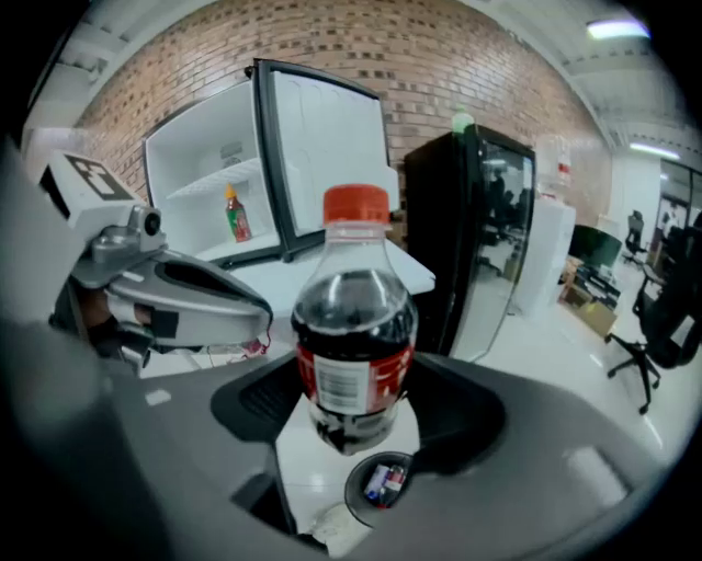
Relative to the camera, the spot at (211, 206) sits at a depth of 477 mm.
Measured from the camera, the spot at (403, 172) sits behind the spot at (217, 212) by 197 mm.
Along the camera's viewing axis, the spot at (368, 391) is 62 mm out.
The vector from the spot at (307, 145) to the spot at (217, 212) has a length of 451 mm.
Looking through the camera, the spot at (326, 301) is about 63 mm away.
